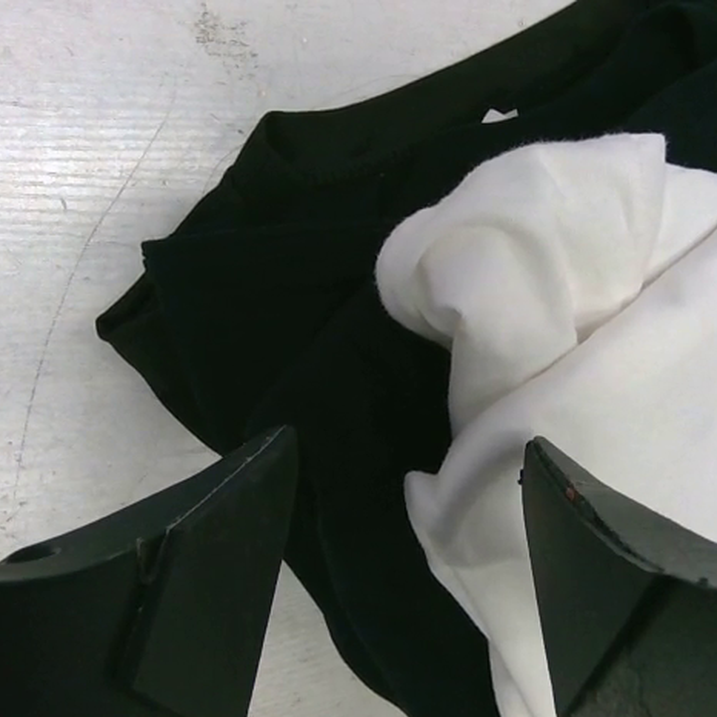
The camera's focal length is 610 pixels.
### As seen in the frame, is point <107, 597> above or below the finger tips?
Below

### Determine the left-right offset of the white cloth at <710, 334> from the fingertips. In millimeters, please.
Right: 88 mm

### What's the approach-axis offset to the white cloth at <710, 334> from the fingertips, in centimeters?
4 cm

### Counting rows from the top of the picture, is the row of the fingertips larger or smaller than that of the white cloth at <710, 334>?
Larger

